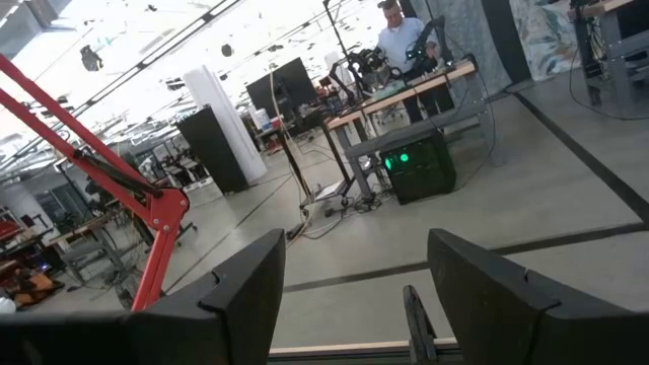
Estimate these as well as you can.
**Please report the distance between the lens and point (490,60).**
I'd estimate 4.65 meters.

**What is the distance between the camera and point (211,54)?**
4.71 meters or so.

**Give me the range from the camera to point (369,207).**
The depth is 2.96 meters.

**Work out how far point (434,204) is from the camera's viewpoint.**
It's 2.48 meters away.

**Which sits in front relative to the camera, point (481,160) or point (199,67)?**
Should be point (481,160).

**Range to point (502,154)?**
About 2.76 meters.

